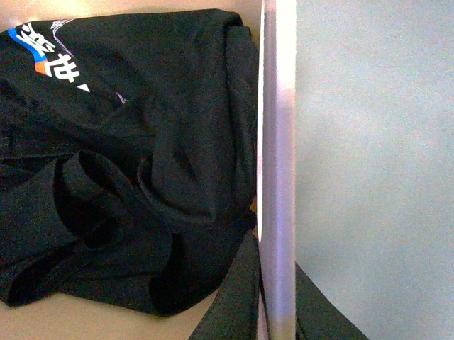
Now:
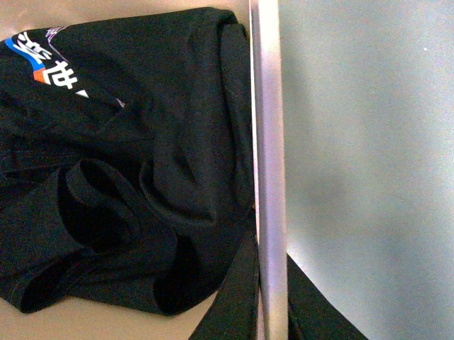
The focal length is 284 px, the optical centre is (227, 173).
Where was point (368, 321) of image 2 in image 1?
hidden
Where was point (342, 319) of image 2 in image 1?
on the gripper
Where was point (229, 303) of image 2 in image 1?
on the gripper
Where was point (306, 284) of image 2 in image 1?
on the gripper
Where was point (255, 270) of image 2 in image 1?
on the gripper
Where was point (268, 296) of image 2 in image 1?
on the gripper
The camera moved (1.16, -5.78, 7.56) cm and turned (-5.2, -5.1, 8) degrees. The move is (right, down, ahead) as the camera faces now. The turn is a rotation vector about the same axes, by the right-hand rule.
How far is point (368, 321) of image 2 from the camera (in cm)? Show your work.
In image 1: hidden, so can't triangulate
Estimated depth ≈ 31.3 cm
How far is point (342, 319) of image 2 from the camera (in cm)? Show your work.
In image 1: it moves with the camera, so can't triangulate
Estimated depth ≈ 6.2 cm
